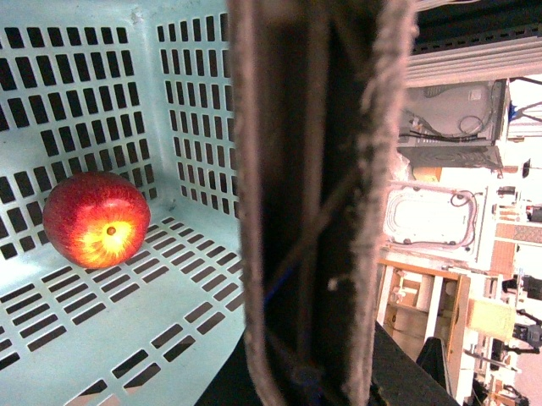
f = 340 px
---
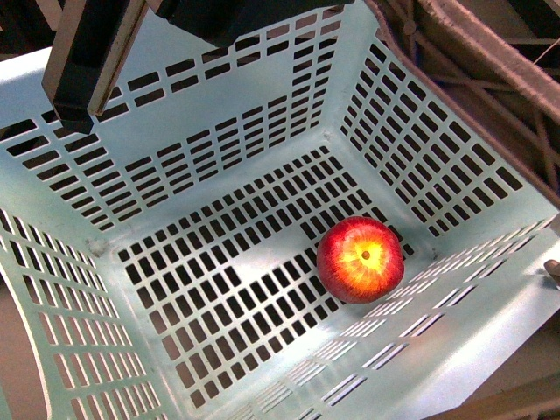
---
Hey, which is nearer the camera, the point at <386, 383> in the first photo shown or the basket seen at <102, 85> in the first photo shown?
the point at <386, 383> in the first photo shown
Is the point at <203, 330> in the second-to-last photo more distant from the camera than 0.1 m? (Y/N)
Y
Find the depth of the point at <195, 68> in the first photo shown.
0.274 m
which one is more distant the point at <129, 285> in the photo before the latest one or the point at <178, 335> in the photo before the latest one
the point at <129, 285> in the photo before the latest one
